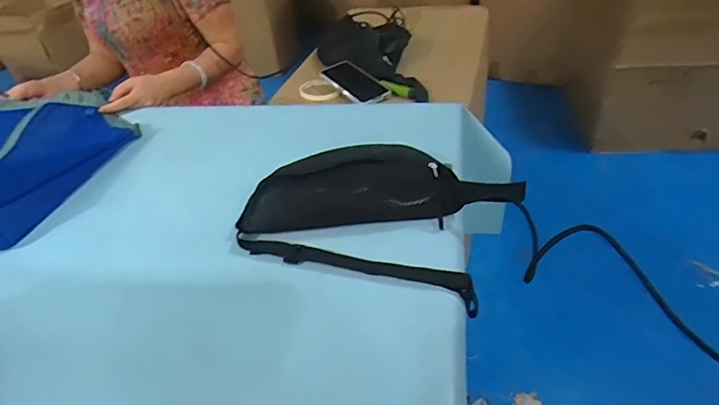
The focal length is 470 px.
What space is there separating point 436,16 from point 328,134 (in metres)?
0.57

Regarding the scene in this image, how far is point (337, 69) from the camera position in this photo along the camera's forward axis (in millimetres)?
950

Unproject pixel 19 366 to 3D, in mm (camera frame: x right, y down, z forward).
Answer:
(-350, 168, 483)

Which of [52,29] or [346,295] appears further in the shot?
[52,29]

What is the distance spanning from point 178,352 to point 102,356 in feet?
0.27

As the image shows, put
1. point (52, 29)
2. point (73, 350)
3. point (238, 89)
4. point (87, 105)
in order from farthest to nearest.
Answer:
point (52, 29), point (238, 89), point (87, 105), point (73, 350)

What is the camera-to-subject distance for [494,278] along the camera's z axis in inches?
47.92

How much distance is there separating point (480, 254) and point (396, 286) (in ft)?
2.50

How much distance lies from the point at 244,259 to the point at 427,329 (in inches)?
9.30

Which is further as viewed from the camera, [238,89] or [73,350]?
[238,89]

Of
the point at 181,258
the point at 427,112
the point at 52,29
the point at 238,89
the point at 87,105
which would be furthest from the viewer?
the point at 52,29

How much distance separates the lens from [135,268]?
576 mm

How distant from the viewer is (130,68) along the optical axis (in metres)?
1.11

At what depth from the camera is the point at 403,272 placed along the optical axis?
1.704 ft

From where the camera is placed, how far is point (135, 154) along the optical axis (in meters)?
0.77

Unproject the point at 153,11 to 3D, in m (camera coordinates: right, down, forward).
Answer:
(-0.432, -0.400, 0.983)

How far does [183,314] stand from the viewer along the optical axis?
0.52m

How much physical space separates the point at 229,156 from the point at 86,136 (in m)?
0.29

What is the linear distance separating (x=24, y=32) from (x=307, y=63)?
6.347ft

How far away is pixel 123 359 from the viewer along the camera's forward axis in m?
0.49

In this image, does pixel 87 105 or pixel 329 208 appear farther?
pixel 87 105

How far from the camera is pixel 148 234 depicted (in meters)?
0.62

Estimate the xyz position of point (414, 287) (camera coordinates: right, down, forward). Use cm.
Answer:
(5.9, 9.1, 50.3)
